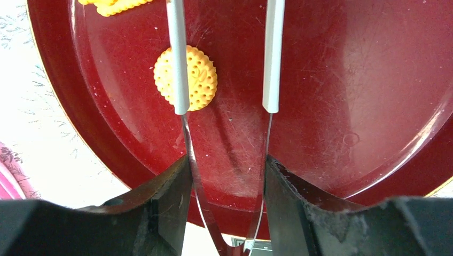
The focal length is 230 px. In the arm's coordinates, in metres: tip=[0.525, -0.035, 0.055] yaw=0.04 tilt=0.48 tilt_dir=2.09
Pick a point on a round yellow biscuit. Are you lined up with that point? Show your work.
Round yellow biscuit: at (195, 80)
Going straight down, the gripper lands at: (240, 130)
Error right in the picture ~ -0.031 m
Error up in the picture ~ 0.042 m
Picture right, in the arm's axes = (cos(yaw), sin(yaw)) = (cos(0.04), sin(0.04)) = (0.999, 0.040)
Picture up, in the arm's axes = (-sin(yaw), cos(yaw)) = (-0.040, 0.999)
Move = error right * picture right + error up * picture up = -0.031 * (0.999, 0.040) + 0.042 * (-0.040, 0.999) = (-0.033, 0.041) m
Target = tip + move = (0.525, -0.035) + (-0.033, 0.041) = (0.492, 0.006) m
Length of the move = sqrt((-0.033)**2 + 0.041**2) = 0.053 m
Lined up (within 0.02 m)? 0.053 >= 0.02, so no
